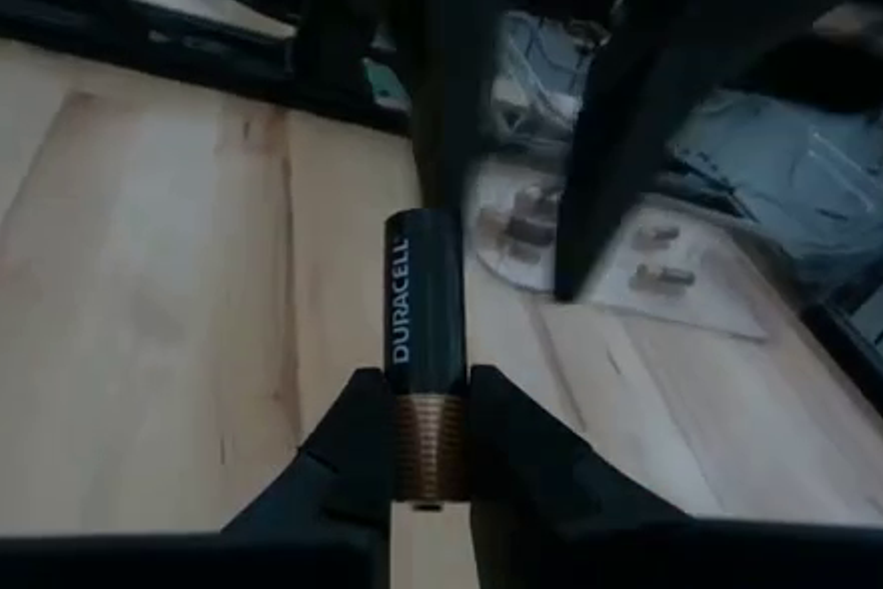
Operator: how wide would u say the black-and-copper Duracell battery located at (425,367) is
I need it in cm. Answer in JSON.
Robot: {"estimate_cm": 1.3}
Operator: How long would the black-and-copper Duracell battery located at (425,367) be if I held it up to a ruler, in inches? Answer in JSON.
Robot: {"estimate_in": 1.9}
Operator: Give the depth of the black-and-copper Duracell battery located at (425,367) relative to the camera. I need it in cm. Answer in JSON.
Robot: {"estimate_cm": 10.3}
